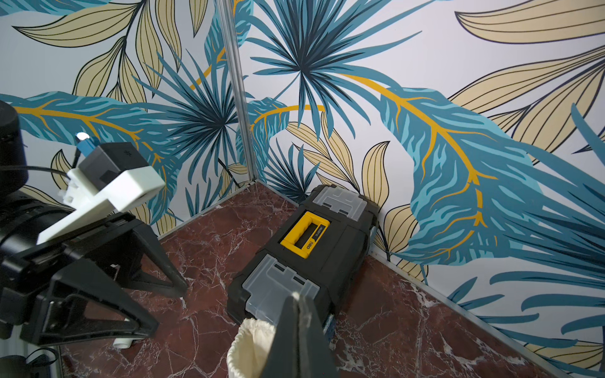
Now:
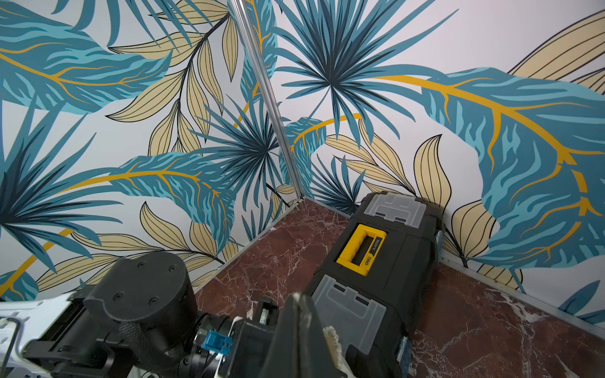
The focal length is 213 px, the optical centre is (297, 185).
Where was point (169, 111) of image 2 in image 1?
[110, 47]
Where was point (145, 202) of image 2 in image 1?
[60, 150]
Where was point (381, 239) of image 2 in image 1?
[324, 227]
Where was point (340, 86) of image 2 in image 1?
[309, 75]
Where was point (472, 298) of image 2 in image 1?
[389, 286]
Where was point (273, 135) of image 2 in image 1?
[233, 109]
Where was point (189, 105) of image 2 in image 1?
[138, 49]
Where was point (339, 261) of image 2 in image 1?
[283, 243]
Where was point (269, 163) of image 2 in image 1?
[225, 138]
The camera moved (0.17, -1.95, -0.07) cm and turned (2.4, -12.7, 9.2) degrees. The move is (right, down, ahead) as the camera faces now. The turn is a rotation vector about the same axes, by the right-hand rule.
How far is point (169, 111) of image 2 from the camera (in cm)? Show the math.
In image 1: (110, 47)
Lens distortion: small, but non-square pixels can throw off triangulation
Depth ≈ 62.9 cm
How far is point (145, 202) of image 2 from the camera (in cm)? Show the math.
In image 1: (60, 150)
Lens distortion: small
With the camera's turn undone = (60, 150) rotated by (-2.4, 12.7, -9.2) degrees = (145, 193)
Disparity in y = 193 - 202 = -9 px, too small to triangulate
Depth ≈ 64.7 cm
